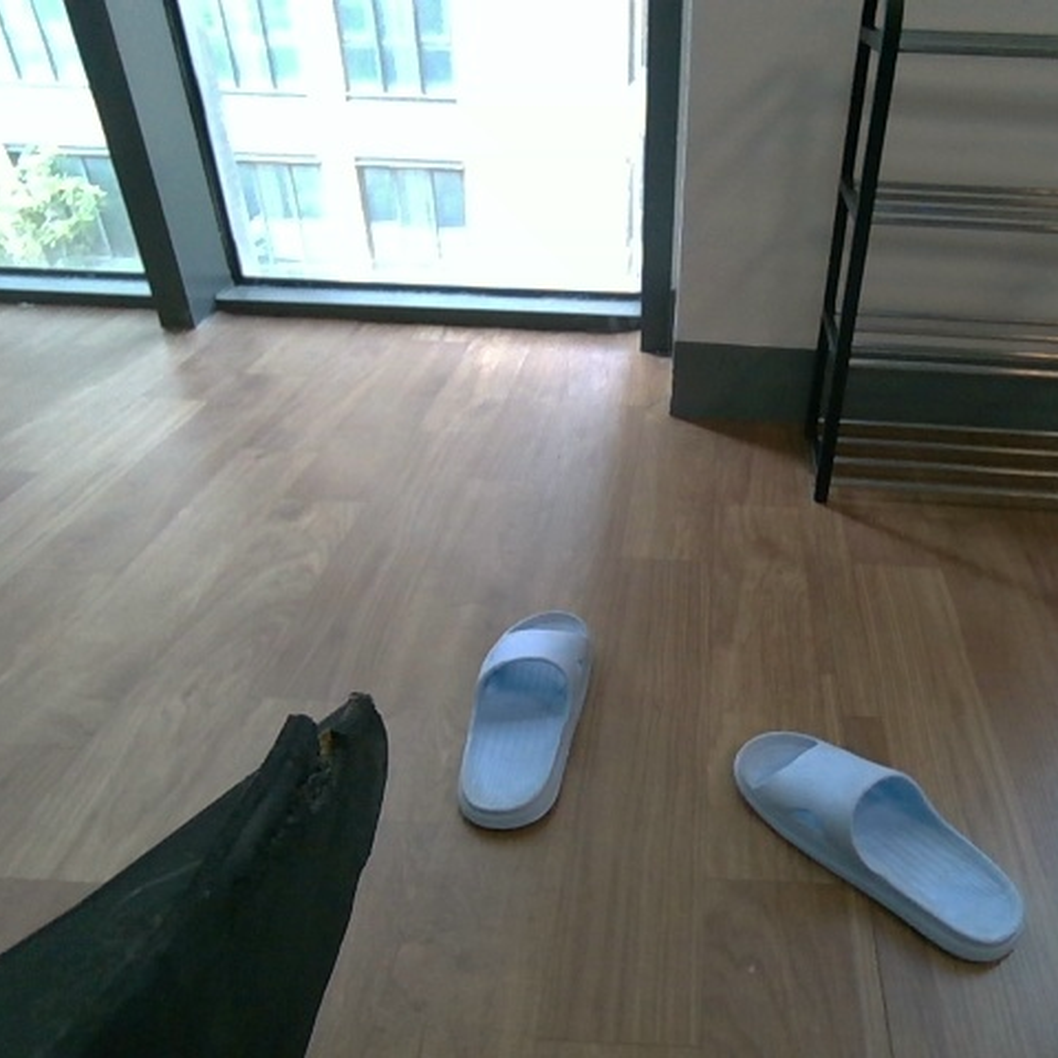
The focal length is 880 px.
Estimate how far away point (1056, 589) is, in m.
0.943
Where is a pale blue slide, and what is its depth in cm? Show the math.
Position in the image: (845, 810)
Edges: (749, 741), (1021, 928)
Span in pixels = √((1021 - 749)² + (928 - 741)²) = 330 px
Physical span ≈ 23.8 cm
Depth = focal length × physical span / span in pixels = 880 × 23.8 / 330 = 63.5 cm
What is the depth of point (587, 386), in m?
1.412
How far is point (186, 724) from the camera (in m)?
0.765
